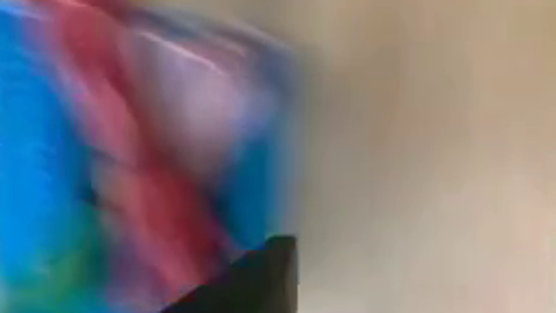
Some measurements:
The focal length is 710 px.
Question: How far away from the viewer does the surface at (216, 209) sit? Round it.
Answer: 0.26 m

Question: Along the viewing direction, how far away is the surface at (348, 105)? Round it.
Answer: 0.28 m

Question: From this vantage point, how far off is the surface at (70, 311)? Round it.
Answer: 0.28 m

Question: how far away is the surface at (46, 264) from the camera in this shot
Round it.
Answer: 0.28 m

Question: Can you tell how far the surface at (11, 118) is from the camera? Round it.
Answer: 0.27 m

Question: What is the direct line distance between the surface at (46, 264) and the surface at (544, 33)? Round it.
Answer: 0.21 m

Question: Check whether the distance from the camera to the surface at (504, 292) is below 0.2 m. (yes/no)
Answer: no

